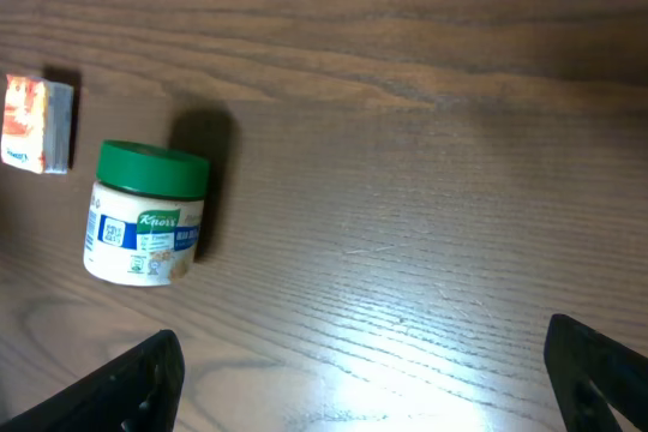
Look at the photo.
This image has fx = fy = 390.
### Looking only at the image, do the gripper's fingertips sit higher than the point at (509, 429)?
yep

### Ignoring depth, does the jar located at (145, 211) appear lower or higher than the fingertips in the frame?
higher

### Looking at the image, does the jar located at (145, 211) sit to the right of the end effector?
nope

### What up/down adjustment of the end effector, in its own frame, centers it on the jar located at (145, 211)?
down: 2.3 cm

